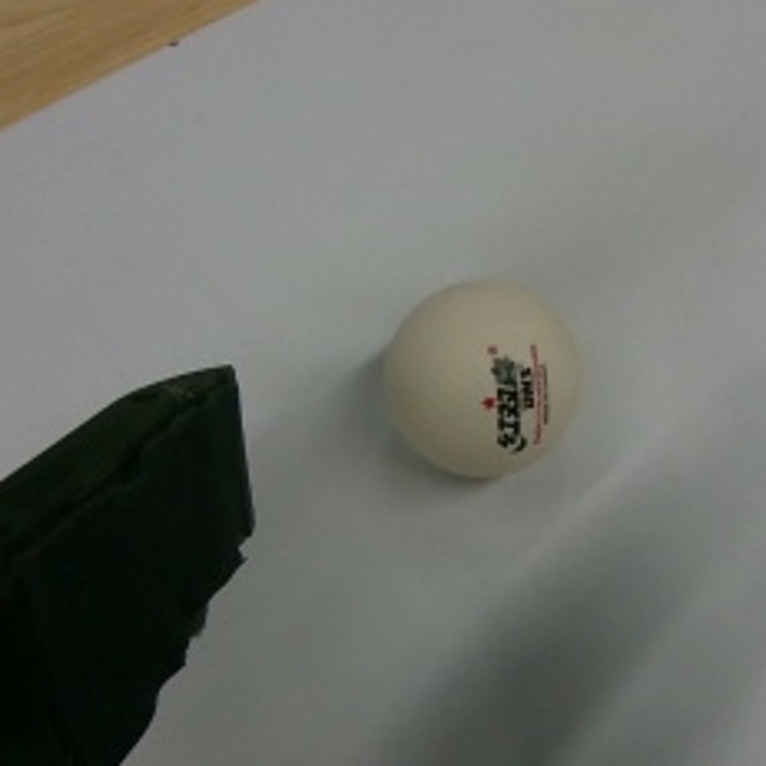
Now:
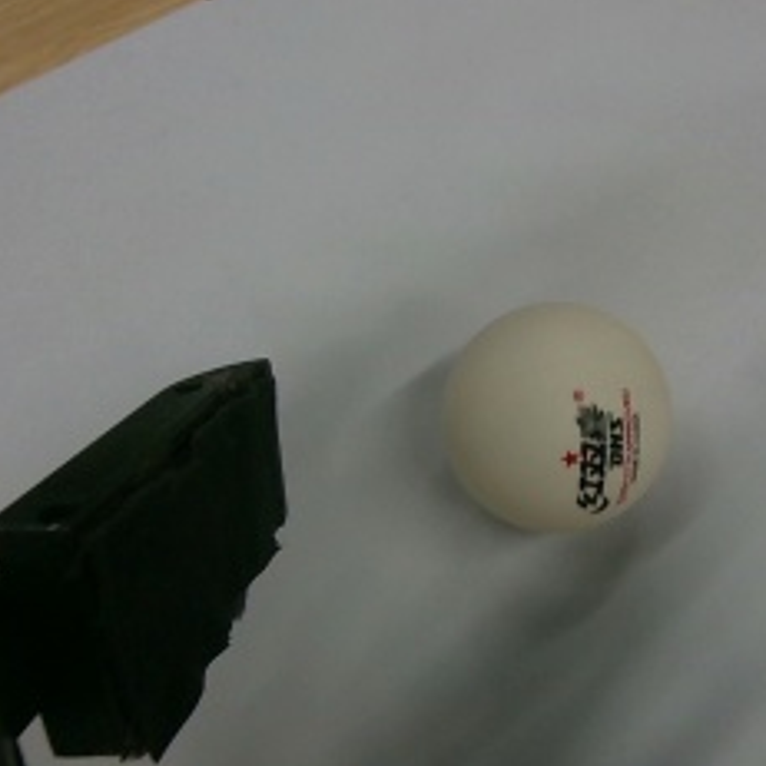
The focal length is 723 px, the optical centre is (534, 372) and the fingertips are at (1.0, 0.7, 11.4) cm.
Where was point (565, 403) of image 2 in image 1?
[482, 358]
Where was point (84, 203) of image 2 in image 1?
[66, 231]
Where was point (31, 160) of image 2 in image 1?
[16, 194]
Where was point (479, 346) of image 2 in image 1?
[409, 323]
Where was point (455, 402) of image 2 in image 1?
[393, 372]
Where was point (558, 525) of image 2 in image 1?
[489, 466]
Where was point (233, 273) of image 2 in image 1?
[208, 290]
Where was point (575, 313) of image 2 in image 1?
[490, 288]
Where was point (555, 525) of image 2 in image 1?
[486, 466]
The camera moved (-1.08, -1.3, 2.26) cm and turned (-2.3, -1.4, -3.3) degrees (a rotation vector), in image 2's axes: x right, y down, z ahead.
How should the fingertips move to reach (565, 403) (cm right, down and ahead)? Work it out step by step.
Match in image 1: (482, 358)
Lens distortion: small
Without the rotation = (482, 358) rotated by (2.3, 1.4, 3.3) degrees = (501, 327)
Parallax in y = 327 - 403 = -76 px
Pixels from centre = 327 - 372 = -45 px
Depth = (focal length × move down - pixels from centre × move ahead) / parallax = (723 × (-1.3) - (-45) × 2.26) / (-76) = (-939.9 - (-101.7)) / (-76) = -838.2 / (-76) = 11.0 cm
Right of the camera = (x - centre x) × depth / focal length = (565 - 534) × 11.0 / 723 = 0.5 cm
Down from the camera = (y - centre y) × depth / focal length = (403 - 372) × 11.0 / 723 = 0.5 cm
Offset = (right, down, depth) - fingertips = (0.5, 0.5, 11.0) - (1.0, 0.7, 11.4) = (-0.5, -0.2, -0.4) cm
Would the fingertips close on that exact spot? yes
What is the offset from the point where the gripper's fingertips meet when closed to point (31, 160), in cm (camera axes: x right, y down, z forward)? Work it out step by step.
Match in image 1: (16, 194)
Lens distortion: small
Without the rotation = (16, 194) rotated by (2.3, 1.4, 3.3) degrees = (48, 137)
Parallax in y = 137 - 160 = -23 px
Pixels from centre = 137 - 372 = -235 px
Depth = (focal length × move down - pixels from centre × move ahead) / parallax = (723 × (-1.3) - (-235) × 2.26) / (-23) = (-939.9 - (-531.1)) / (-23) = -408.8 / (-23) = 17.8 cm
Right of the camera = (x - centre x) × depth / focal length = (31 - 534) × 17.8 / 723 = -12.4 cm
Down from the camera = (y - centre y) × depth / focal length = (160 - 372) × 17.8 / 723 = -5.2 cm
Offset = (right, down, depth) - fingertips = (-12.4, -5.2, 17.8) - (1.0, 0.7, 11.4) = (-13.4, -5.9, 6.4) cm
Would the fingertips close on that exact spot? no
